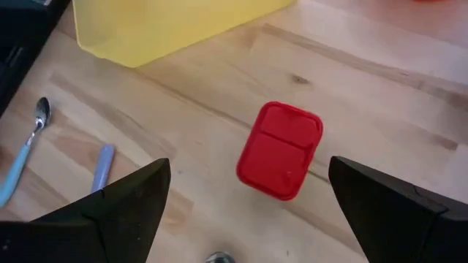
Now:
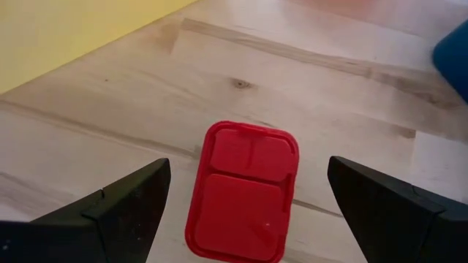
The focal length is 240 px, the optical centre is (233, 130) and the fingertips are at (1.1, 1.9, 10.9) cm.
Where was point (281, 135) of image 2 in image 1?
[313, 117]
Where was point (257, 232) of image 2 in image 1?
[282, 176]
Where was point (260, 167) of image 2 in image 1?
[293, 135]
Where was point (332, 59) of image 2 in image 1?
[386, 69]
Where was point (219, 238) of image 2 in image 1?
[256, 173]
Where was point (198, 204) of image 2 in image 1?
[248, 149]
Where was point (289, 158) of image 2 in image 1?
[314, 133]
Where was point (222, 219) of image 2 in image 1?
[261, 162]
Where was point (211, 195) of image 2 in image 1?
[257, 146]
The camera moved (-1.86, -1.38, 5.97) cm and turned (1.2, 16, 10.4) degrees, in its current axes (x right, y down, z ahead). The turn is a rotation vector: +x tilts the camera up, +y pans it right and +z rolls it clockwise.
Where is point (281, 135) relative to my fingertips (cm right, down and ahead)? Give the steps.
In image 1: (313, 117)
Lens distortion: small
With the camera's turn undone = (313, 117) rotated by (-1.2, -16, -10.4) degrees = (241, 115)
Shift in x = 241 - 281 = -40 px
Pixels from centre = 241 - 233 = 8 px
Depth = (focal length * move right - pixels from centre * move ahead) / shift = (240 * (-1.86) - 8 * 5.97) / (-40) = (-446.4 - 47.76) / (-40) = -494.16 / (-40) = 12.4 cm
Right of the camera = (x - centre x) * depth / focal length = (281 - 233) * 12.4 / 240 = 2.5 cm
Down from the camera = (y - centre y) * depth / focal length = (135 - 130) * 12.4 / 240 = 0.3 cm
Offset = (right, down, depth) - fingertips = (2.5, 0.3, 12.4) - (1.1, 1.9, 10.9) = (1.4, -1.6, 1.5) cm
Would closing now pinch that exact spot? no
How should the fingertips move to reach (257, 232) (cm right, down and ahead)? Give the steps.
In image 1: (282, 176)
Lens distortion: small
With the camera's turn undone = (282, 176) rotated by (-1.2, -16, -10.4) degrees = (222, 177)
Shift in y = 177 - 232 = -55 px
Pixels from centre = 177 - 130 = 47 px
Depth = (focal length * move down - pixels from centre * move ahead) / shift = (240 * (-1.38) - 47 * 5.97) / (-55) = (-331.2 - 280.59) / (-55) = -611.79 / (-55) = 11.1 cm
Right of the camera = (x - centre x) * depth / focal length = (257 - 233) * 11.1 / 240 = 1.1 cm
Down from the camera = (y - centre y) * depth / focal length = (232 - 130) * 11.1 / 240 = 4.7 cm
Offset = (right, down, depth) - fingertips = (1.1, 4.7, 11.1) - (1.1, 1.9, 10.9) = (0.0, 2.8, 0.2) cm
Would closing now pinch that exact spot? no
